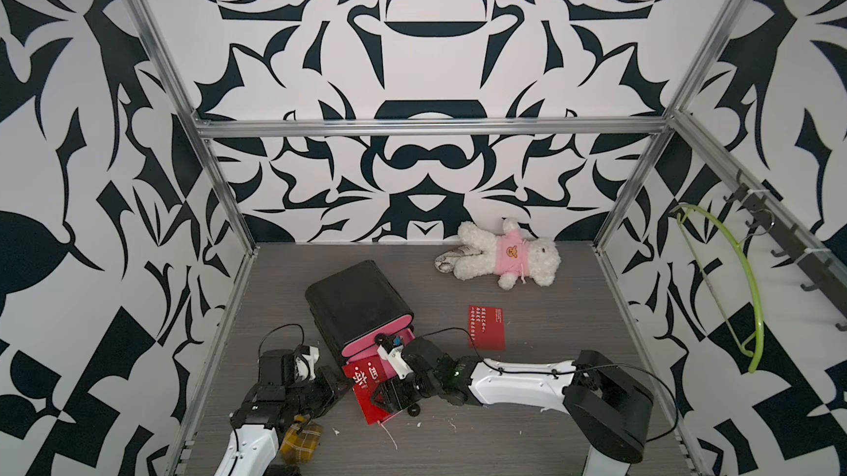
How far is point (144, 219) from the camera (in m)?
0.78
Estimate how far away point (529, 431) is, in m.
0.86
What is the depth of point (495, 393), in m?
0.60
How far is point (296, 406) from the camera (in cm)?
68.7
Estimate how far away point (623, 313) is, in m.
1.10
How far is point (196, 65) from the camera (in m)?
0.84
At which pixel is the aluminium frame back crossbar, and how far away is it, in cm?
(203, 125), 93.0 cm
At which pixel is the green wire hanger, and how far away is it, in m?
(746, 351), 0.701 m
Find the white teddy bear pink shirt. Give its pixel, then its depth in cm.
(515, 255), 109.3 cm
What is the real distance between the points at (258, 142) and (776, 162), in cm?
114.6
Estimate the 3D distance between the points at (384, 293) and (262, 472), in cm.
45.5
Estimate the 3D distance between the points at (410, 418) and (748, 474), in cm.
69.3
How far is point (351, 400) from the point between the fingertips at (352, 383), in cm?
3.5
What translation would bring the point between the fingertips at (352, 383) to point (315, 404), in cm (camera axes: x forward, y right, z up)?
-10.7, -5.7, -1.1
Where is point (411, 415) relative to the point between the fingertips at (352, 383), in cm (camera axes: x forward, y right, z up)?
1.7, 13.0, -7.6
